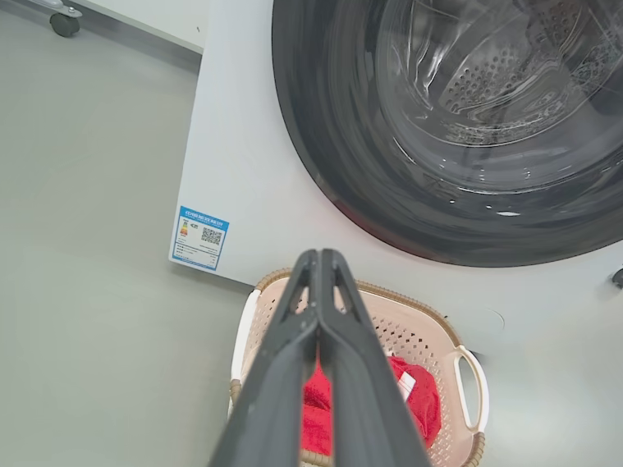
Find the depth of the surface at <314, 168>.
44.2 centimetres
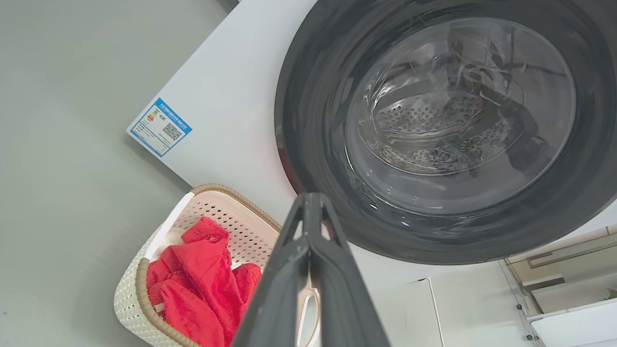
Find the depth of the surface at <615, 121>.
32.3 centimetres
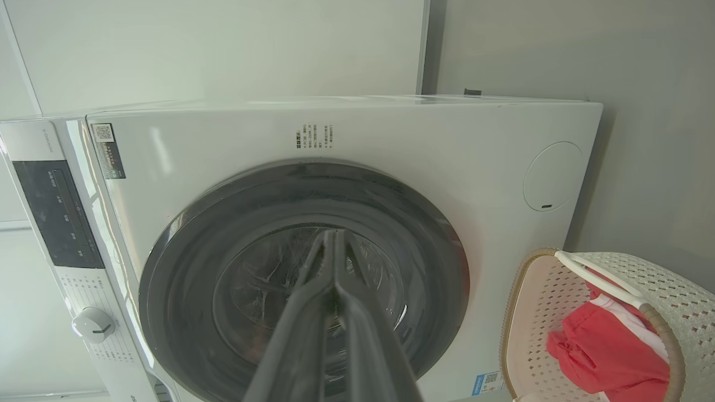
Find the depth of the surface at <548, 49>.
55.1 centimetres
